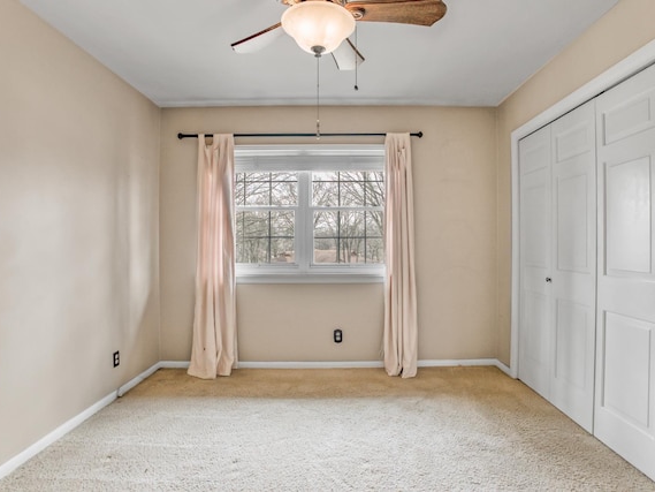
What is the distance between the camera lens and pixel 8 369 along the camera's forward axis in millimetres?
1966

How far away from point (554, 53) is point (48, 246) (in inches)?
138

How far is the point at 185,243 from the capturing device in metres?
3.58

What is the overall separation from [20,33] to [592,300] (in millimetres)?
3626

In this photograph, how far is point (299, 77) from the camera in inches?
117

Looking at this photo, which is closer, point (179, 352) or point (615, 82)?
point (615, 82)

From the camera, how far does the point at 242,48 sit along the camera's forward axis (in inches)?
75.0

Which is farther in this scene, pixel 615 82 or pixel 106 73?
pixel 106 73

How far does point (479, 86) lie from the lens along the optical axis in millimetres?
3125

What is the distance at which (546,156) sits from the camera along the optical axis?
2.77m

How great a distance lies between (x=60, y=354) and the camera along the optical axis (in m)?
2.33

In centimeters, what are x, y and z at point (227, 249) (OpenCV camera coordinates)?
(-91, 3, 341)

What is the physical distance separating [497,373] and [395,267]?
131 centimetres

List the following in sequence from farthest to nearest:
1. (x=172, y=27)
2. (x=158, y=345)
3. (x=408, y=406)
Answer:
(x=158, y=345) → (x=408, y=406) → (x=172, y=27)

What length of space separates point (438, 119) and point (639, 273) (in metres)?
2.16

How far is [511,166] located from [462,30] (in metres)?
1.37

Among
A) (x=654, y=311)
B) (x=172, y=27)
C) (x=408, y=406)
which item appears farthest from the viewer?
(x=408, y=406)

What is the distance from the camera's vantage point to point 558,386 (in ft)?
8.56

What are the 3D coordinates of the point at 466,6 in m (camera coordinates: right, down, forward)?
(0.77, -1.33, 2.07)

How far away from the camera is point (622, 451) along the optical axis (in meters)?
2.04

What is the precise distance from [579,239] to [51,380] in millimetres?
3382

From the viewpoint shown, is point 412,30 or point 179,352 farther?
point 179,352

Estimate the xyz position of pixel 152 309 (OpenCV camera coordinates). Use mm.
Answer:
(-1603, 581, 3456)
